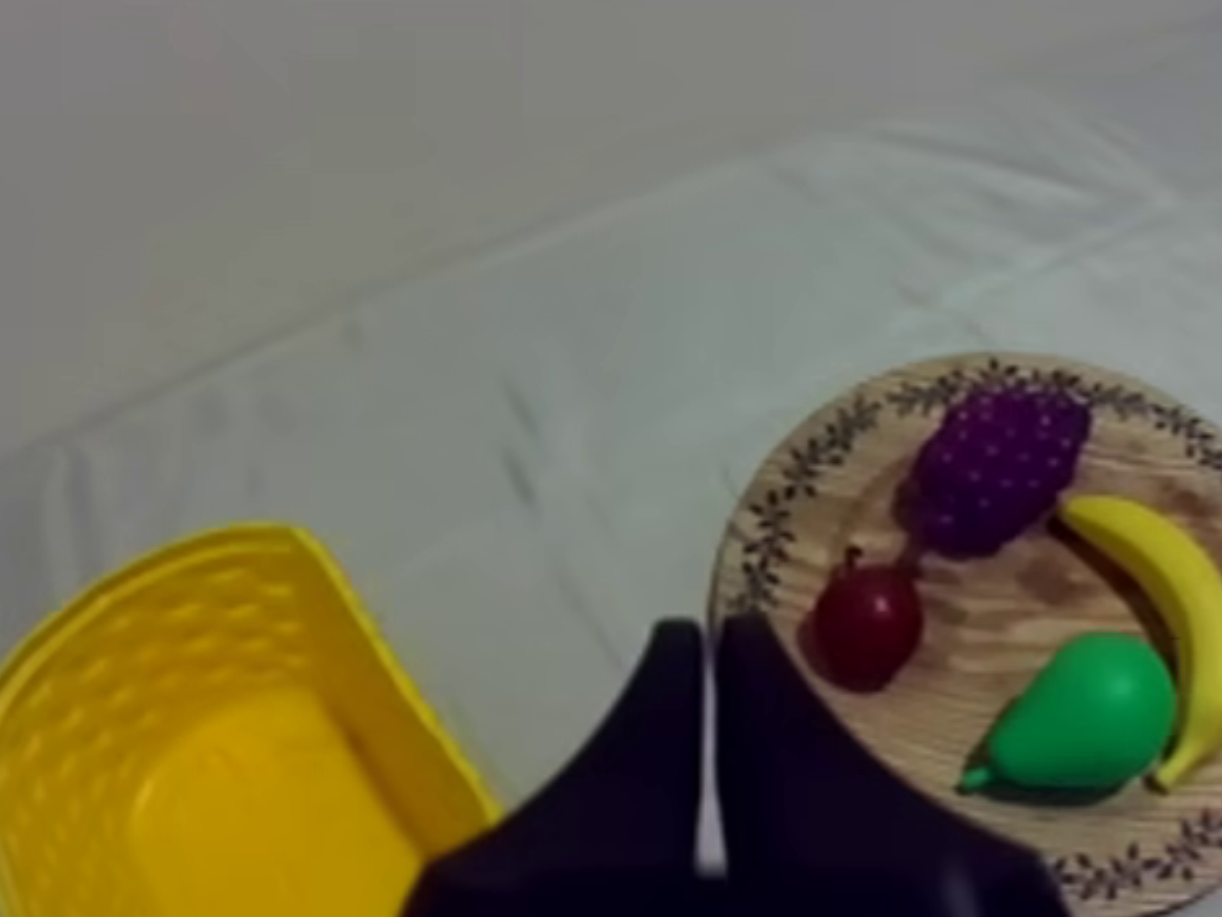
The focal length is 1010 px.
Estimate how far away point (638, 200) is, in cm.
69.6
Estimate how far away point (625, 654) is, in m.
0.47
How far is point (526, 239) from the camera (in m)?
0.68
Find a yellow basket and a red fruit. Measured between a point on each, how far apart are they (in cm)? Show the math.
Yellow basket: pixel (221, 775), depth ≈ 43.2 cm
Red fruit: pixel (868, 615), depth ≈ 43.1 cm
Offset in the image plane ≈ 31.8 cm
Depth offset = 43.2 − 43.1 = 0.1 cm
Total distance = √(offset in the image plane² + depth offset²) = √(31.8² + 0.1²) = 31.8 cm
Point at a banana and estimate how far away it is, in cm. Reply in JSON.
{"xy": [1127, 532], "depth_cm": 46.1}
